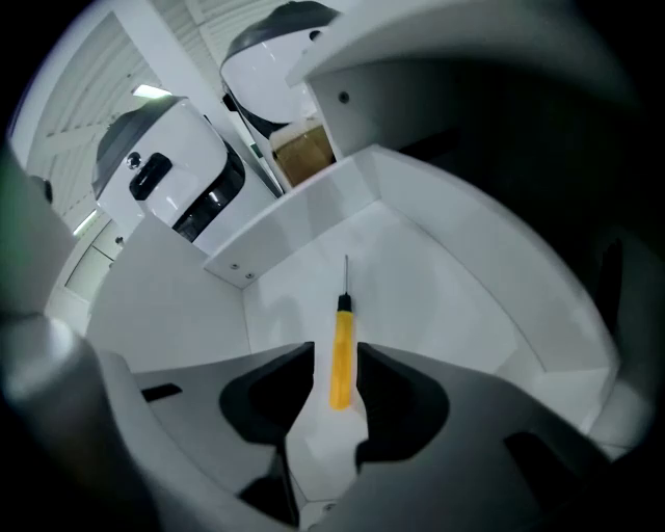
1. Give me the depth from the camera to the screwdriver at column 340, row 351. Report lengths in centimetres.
13.4 centimetres
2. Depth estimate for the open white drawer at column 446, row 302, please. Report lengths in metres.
0.132 metres
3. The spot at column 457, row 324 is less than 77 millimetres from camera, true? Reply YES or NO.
NO
